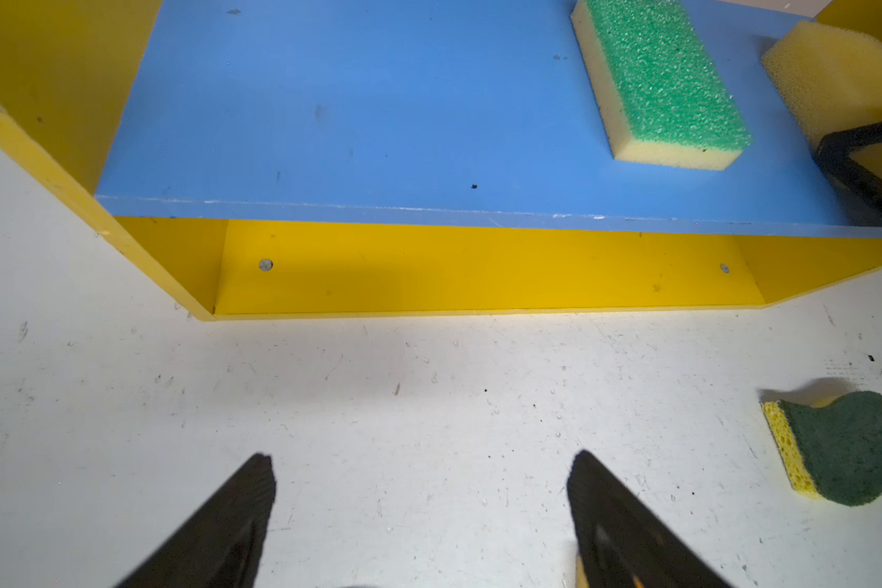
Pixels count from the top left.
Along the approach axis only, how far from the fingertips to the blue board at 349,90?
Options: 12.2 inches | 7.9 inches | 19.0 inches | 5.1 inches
5.1 inches
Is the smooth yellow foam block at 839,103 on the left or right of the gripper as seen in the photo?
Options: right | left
right
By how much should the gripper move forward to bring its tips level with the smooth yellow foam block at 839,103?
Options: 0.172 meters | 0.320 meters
0.172 meters
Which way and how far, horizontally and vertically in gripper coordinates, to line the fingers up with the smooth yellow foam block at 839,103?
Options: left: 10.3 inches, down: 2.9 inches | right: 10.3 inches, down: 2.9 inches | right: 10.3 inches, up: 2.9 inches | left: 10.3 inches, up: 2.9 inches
right: 10.3 inches, up: 2.9 inches
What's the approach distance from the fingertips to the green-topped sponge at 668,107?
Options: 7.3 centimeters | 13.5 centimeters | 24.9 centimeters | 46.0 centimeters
13.5 centimeters
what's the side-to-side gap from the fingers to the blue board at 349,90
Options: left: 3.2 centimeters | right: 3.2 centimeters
left: 3.2 centimeters
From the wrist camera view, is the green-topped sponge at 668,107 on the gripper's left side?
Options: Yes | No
No
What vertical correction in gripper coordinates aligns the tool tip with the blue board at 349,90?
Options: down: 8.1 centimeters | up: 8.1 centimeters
up: 8.1 centimeters
